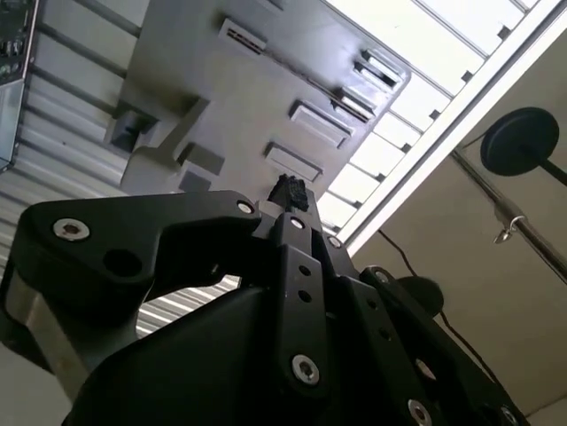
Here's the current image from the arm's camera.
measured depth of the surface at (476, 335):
175cm
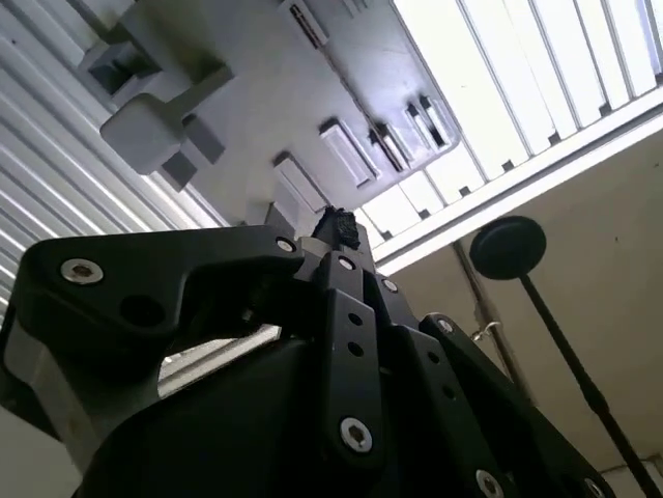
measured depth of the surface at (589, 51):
29cm
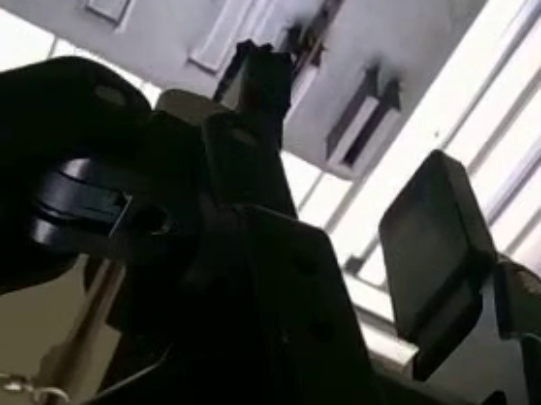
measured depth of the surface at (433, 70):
30cm
